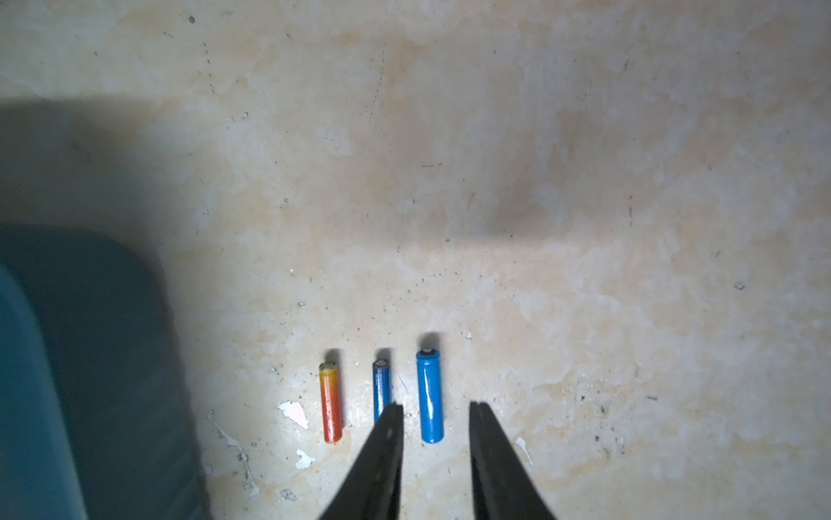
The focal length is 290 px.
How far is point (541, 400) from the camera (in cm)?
18.4
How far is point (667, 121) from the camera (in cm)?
17.5
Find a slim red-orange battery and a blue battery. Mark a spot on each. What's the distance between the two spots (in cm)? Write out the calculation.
Slim red-orange battery: at (330, 385), depth ≈ 16.6 cm
Blue battery: at (428, 365), depth ≈ 16.5 cm
Difference across the image ≈ 5.7 cm
Depth difference = 16.6 - 16.5 = 0.1 cm
Straight-line distance = √(difference across the image² + depth difference²) = √(5.7² + 0.1²) = 5.7 cm
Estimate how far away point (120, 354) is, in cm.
12.8
